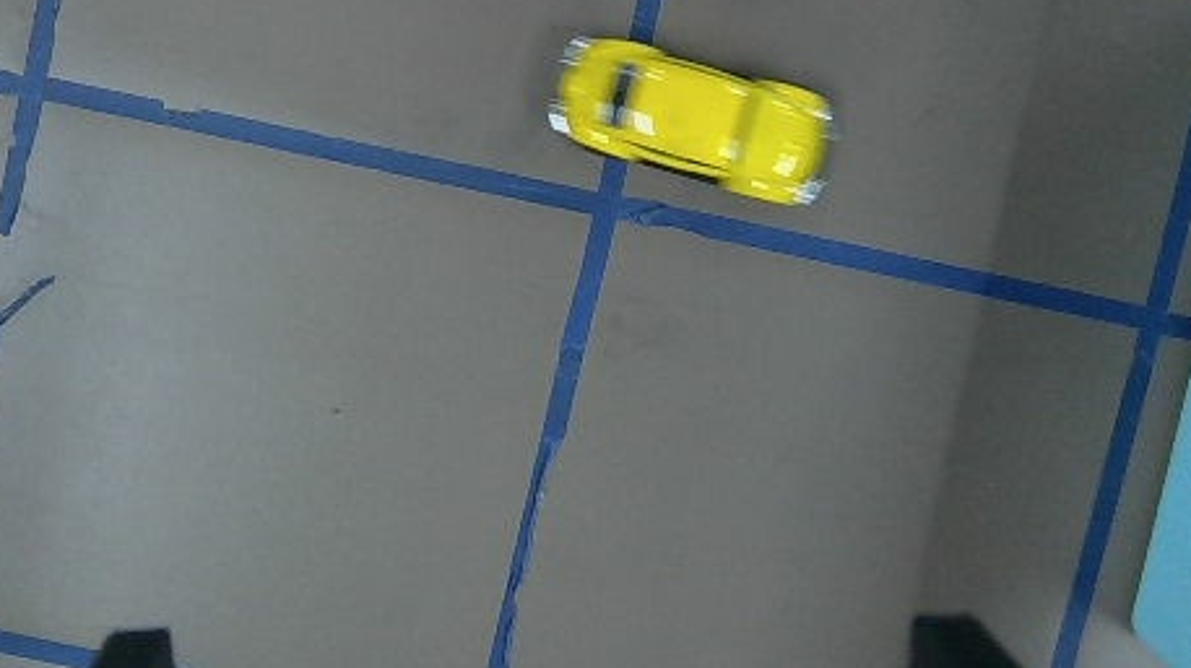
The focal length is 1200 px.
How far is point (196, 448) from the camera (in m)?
0.519
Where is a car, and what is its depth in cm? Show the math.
Position in the image: (633, 102)
Edges: (560, 82), (825, 155)
Apparent span = sqrt((825 - 560)^2 + (155 - 82)^2) = 275 px
True span ≈ 11.3 cm
Depth = focal length * true span / apparent span = 1200 * 11.3 / 275 = 49.3 cm
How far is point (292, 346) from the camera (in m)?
0.516
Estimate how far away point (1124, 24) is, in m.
0.507
